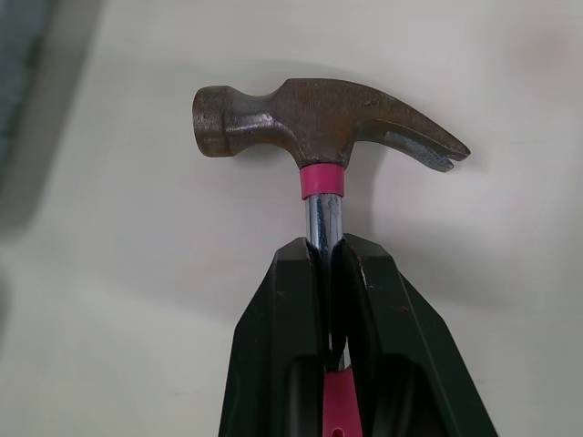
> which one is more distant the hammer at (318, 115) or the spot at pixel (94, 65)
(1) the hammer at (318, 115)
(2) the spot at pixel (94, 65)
(2) the spot at pixel (94, 65)
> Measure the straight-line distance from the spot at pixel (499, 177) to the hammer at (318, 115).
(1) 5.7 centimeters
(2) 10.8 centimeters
(1) 5.7 centimeters
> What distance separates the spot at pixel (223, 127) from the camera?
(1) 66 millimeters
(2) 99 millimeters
(2) 99 millimeters
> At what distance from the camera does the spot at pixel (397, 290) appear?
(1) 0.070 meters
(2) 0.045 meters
(1) 0.070 meters
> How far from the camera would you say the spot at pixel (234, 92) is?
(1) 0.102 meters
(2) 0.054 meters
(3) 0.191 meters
(1) 0.102 meters
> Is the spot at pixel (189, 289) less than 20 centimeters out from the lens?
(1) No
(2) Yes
(2) Yes
